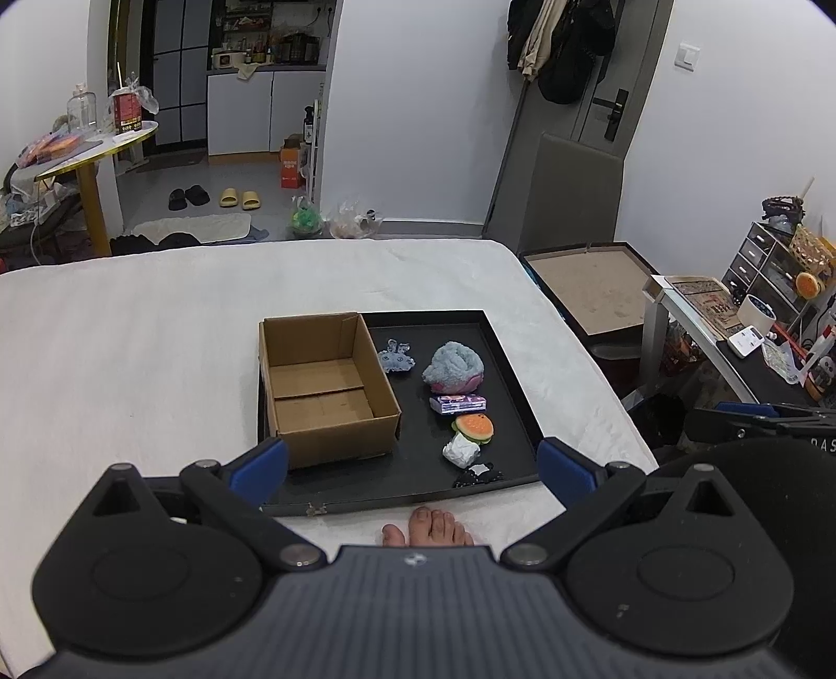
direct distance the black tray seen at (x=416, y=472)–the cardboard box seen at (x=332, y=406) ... 0.158 m
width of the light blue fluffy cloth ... 0.083 m
